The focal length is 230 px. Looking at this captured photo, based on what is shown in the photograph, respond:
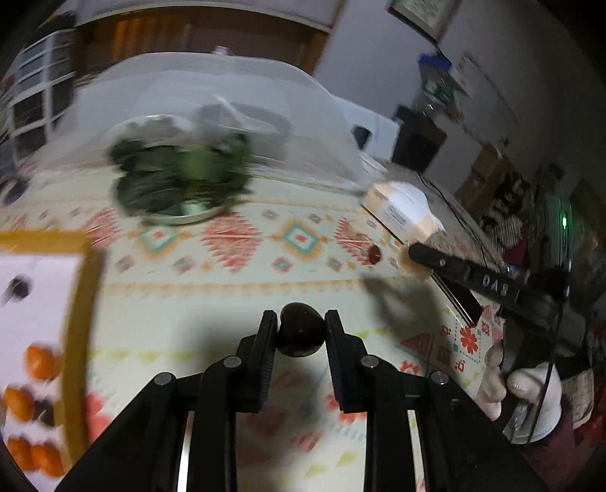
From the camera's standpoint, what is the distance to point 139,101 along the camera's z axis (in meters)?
0.292

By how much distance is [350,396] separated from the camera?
6.6 cm

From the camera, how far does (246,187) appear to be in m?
0.354

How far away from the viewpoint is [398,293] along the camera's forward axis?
0.307 m

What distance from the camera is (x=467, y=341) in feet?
0.949

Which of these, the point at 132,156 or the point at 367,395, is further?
the point at 132,156

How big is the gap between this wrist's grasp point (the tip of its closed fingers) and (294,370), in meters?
0.095

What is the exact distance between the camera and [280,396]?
0.175 metres

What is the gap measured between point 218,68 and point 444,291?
1.917 feet

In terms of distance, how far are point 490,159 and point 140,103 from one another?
2.860m

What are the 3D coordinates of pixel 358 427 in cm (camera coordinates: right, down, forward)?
(5.3, 16.0, 17.1)

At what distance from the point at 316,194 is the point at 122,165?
0.321m

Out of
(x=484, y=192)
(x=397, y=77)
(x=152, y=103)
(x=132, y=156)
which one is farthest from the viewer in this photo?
(x=484, y=192)

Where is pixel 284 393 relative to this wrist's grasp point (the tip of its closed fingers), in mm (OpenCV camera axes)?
(-15, 84, 47)

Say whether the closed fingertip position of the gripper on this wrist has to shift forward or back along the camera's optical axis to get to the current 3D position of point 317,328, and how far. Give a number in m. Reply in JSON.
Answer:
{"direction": "back", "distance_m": 0.019}

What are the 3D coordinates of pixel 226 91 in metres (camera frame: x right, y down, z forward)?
(-0.151, -0.334, 0.364)

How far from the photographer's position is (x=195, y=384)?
2.73 inches

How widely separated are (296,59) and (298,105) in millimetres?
1112

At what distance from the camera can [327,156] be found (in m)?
0.406

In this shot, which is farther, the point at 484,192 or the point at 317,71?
the point at 484,192

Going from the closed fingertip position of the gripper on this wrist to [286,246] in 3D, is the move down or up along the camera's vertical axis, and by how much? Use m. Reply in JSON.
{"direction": "up", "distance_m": 0.047}

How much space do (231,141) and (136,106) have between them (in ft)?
0.831

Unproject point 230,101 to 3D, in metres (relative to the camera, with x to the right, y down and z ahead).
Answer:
(-0.145, -0.320, 0.387)

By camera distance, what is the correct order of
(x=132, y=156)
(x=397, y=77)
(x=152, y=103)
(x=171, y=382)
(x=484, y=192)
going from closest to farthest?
(x=171, y=382), (x=132, y=156), (x=152, y=103), (x=397, y=77), (x=484, y=192)

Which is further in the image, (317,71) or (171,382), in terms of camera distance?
(317,71)

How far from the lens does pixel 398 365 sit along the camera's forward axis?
0.754 feet

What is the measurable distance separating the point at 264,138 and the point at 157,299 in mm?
286
